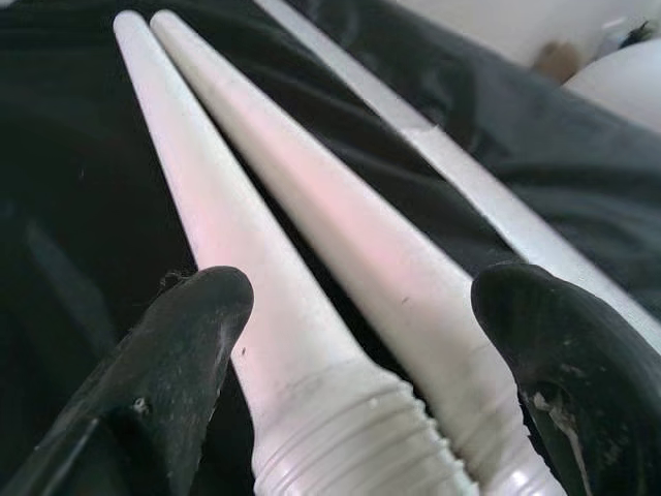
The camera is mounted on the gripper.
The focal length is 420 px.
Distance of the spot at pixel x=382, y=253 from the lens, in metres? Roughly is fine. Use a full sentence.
The spot at pixel x=382, y=253 sits 0.16 metres from the camera.

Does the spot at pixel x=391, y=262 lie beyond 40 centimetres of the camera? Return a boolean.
False

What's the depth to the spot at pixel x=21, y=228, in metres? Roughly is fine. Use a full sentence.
The range from the camera to the spot at pixel x=21, y=228 is 0.20 metres.

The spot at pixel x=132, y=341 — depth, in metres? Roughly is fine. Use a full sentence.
In camera coordinates, the spot at pixel x=132, y=341 has a depth of 0.07 metres.

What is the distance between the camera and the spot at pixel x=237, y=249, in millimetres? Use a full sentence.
The spot at pixel x=237, y=249 is at a depth of 159 millimetres.

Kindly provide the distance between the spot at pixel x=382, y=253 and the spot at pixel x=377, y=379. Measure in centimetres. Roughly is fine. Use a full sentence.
Measured in 3D, the distance from the spot at pixel x=382, y=253 to the spot at pixel x=377, y=379 is 6 centimetres.

